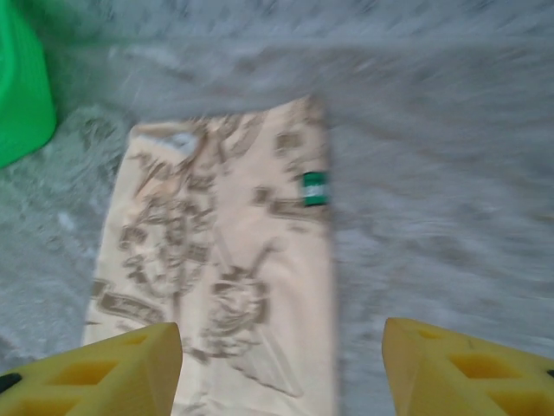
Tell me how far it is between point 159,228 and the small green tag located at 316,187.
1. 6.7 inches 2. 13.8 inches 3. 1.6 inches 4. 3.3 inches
1.
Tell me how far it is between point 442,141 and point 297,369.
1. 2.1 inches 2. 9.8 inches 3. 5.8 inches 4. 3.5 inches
2.
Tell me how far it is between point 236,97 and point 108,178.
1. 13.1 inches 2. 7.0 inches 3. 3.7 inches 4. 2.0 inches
2.
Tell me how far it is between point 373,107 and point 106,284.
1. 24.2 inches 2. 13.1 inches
2.
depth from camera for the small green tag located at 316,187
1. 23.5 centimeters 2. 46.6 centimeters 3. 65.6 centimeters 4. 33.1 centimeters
4.
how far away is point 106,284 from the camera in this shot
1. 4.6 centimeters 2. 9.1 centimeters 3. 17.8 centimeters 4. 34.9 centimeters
4.
